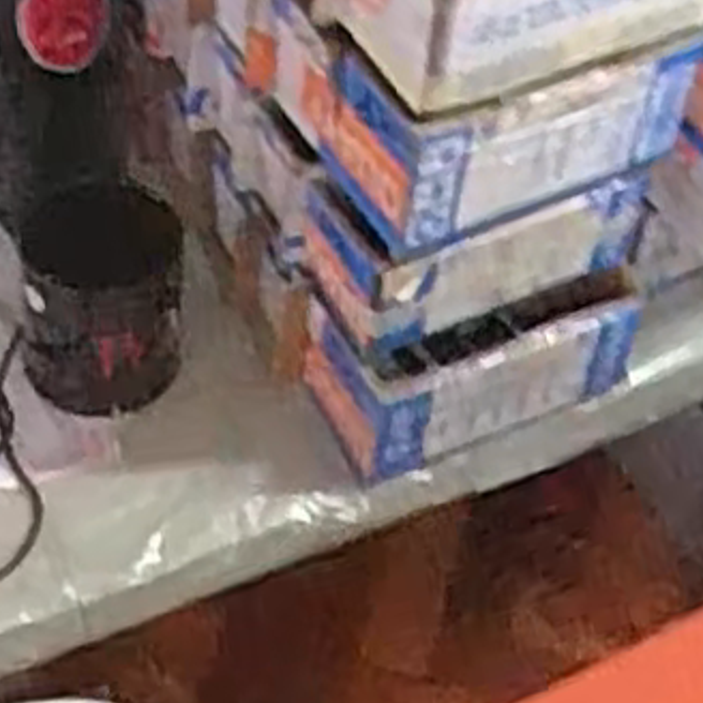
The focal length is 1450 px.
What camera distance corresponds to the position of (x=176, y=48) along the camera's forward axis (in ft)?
2.66

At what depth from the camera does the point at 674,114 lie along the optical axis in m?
0.65

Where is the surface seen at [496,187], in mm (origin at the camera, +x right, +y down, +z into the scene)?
(62, -71, 622)

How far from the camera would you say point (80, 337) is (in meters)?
0.76

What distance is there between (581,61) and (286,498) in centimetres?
28.1

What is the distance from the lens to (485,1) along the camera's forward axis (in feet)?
1.70

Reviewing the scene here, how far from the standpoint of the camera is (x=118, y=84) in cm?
84.9

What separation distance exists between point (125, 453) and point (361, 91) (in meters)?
0.26

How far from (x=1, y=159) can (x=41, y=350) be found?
0.531 feet

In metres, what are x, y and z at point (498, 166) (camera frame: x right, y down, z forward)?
(0.062, -0.079, 0.608)

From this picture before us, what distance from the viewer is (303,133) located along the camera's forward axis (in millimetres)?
669

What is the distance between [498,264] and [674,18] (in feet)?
0.49

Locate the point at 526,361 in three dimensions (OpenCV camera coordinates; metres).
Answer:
(0.086, 0.004, 0.716)

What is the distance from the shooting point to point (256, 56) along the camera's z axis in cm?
65.8

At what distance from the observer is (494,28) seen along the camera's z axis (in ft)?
1.75

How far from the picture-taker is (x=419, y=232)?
24.46 inches

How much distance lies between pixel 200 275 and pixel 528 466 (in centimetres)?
22.1

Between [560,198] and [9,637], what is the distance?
1.093 feet
